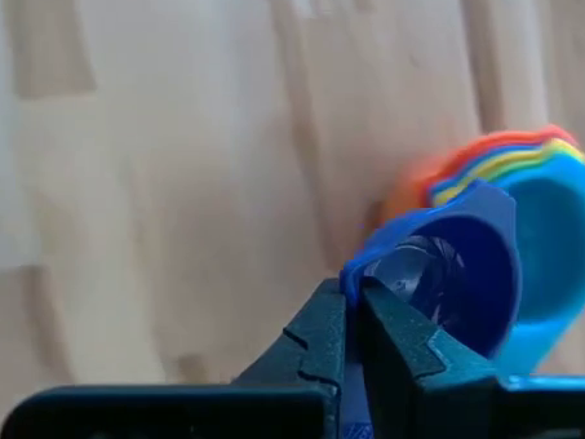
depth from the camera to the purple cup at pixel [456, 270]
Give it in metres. 0.138 metres.
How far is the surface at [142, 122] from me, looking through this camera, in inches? 7.5 inches.
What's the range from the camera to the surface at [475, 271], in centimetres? 13.6 centimetres.
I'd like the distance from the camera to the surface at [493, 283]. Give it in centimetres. 13.3 centimetres.
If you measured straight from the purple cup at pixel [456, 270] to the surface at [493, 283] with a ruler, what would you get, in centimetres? 1.2 centimetres.
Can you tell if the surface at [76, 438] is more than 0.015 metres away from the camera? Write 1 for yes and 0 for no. 1
